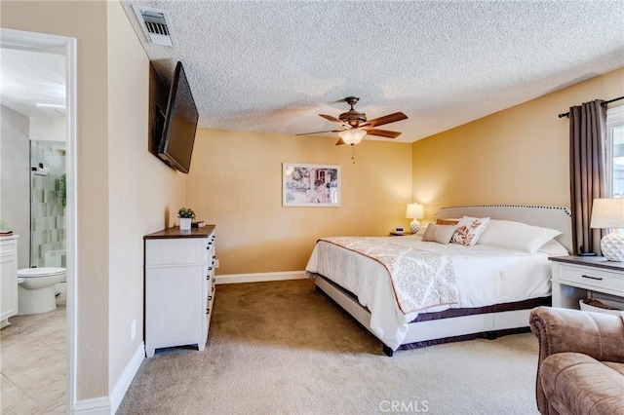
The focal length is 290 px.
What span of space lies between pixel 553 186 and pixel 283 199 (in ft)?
12.1

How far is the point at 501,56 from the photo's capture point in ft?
8.33

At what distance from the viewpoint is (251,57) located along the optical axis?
2572 millimetres

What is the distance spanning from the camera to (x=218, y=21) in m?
2.06

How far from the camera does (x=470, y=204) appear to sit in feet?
14.4

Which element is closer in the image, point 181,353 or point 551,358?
point 551,358

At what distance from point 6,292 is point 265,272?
3.09 metres

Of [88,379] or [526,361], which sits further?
[526,361]

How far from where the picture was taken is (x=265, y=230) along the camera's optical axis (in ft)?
16.4

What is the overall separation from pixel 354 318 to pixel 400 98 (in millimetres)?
2601

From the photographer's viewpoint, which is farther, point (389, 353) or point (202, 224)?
point (202, 224)

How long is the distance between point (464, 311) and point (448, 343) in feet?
1.08

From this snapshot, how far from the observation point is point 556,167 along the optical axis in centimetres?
324

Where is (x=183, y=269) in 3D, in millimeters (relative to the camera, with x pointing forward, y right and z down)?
(2432, -1073, 518)

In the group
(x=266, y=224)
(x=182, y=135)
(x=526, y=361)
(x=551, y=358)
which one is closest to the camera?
(x=551, y=358)

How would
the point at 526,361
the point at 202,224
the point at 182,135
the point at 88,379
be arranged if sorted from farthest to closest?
the point at 202,224 → the point at 182,135 → the point at 526,361 → the point at 88,379

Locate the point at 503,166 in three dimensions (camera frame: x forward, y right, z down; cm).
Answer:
(386, 255, -55)

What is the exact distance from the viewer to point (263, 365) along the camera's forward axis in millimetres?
2262

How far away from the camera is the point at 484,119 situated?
4.17 meters

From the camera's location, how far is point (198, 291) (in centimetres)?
246

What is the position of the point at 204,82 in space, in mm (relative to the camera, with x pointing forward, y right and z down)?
(3051, -1131, -1316)

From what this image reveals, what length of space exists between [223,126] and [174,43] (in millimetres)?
2330

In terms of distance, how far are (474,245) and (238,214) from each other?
3496mm
